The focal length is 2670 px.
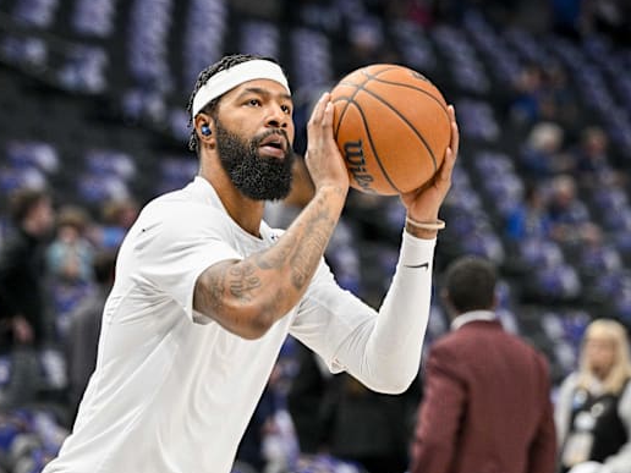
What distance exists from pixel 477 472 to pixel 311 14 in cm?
2924

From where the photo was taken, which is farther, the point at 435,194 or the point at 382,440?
the point at 382,440

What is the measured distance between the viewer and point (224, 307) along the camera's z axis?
5.45 metres

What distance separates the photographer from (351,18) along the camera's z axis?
128 ft

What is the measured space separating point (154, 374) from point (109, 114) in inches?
906

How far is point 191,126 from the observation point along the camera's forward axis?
6.64 meters

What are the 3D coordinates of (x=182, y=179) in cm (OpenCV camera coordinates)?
(-128, -55, 2566)

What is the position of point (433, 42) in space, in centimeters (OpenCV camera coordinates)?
(174, -286, 3928)

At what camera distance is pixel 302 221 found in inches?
224

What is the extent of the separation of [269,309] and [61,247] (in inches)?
547

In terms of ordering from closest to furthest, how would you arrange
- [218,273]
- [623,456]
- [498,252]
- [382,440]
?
1. [218,273]
2. [623,456]
3. [382,440]
4. [498,252]

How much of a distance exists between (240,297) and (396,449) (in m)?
9.49

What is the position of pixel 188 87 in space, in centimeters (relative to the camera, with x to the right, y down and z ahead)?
(-145, -170, 3048)

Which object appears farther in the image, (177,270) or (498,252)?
(498,252)

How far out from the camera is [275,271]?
5512mm

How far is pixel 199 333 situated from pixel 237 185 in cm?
41

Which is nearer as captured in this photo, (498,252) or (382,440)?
(382,440)

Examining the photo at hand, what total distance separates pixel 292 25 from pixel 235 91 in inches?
1225

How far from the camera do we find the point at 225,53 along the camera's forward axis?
31899 millimetres

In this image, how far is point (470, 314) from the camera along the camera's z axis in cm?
1031

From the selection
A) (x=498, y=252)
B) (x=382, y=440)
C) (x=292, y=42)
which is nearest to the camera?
(x=382, y=440)

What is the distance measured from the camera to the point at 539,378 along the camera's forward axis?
1025cm

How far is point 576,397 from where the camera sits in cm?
1251
